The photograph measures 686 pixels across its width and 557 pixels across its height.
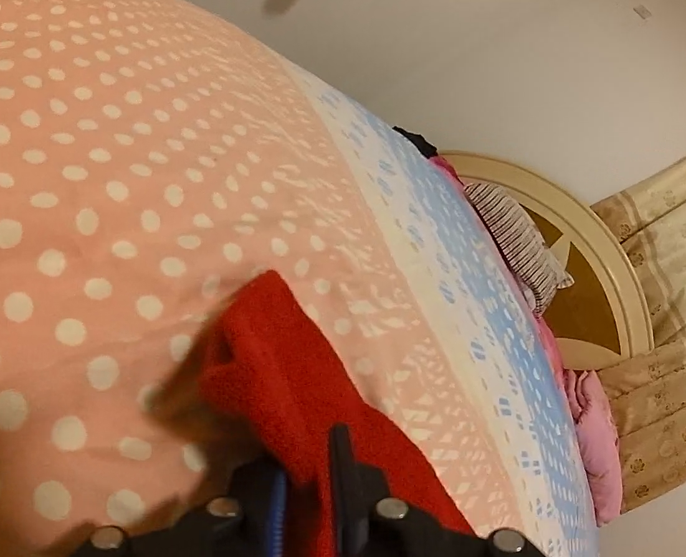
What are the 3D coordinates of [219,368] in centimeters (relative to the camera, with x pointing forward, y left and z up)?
(10.6, 3.6, -2.6)

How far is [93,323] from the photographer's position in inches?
3.62

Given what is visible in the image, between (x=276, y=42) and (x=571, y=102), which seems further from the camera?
(x=571, y=102)

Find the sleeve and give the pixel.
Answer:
(282,385)

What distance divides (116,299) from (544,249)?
1.644 m

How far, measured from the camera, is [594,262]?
4.882 feet

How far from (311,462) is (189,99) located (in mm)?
208

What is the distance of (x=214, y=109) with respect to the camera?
0.216 metres

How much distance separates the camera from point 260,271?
168 mm

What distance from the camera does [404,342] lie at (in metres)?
0.257

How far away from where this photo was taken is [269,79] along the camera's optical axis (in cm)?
33.1

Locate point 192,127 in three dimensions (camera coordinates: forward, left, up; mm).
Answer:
(185, 79, 85)

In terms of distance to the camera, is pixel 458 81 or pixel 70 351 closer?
pixel 70 351

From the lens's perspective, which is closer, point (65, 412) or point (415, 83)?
point (65, 412)

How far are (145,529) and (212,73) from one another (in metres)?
0.282

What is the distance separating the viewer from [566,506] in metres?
0.538

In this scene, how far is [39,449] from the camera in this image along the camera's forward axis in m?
0.062

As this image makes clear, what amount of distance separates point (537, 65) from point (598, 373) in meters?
1.549
